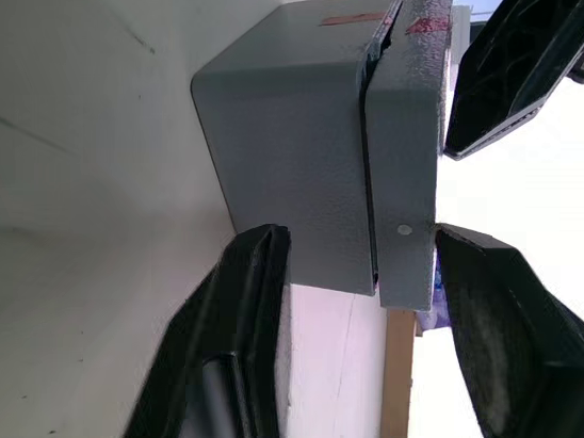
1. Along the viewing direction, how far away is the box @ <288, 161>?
9.9 cm
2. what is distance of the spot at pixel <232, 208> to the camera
11.5 cm
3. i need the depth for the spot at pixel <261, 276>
7.6 cm
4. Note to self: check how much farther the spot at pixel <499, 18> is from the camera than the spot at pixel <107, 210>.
5.8 cm
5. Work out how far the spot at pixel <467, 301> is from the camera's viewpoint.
8.4 cm
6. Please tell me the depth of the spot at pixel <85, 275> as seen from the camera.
6.8 cm
